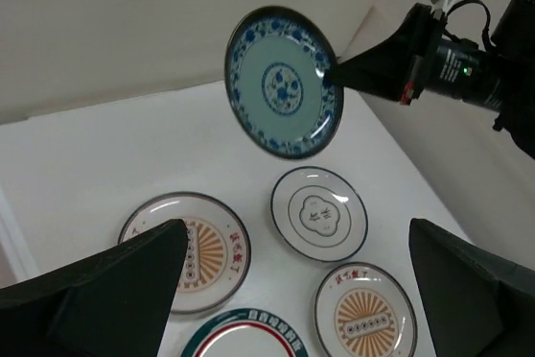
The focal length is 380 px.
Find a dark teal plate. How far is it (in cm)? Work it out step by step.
Location: (284, 104)
Edge pixels: (265, 8), (300, 157)
Span in the image = √((300 − 265)² + (157 − 8)²) = 153 px
True span ≈ 14.6 cm
Distance from the camera = focal length × true span / span in the image = 380 × 14.6 / 153 = 36.3 cm
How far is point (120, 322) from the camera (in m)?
0.100
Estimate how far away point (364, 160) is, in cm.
76.2
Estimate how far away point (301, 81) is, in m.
0.391
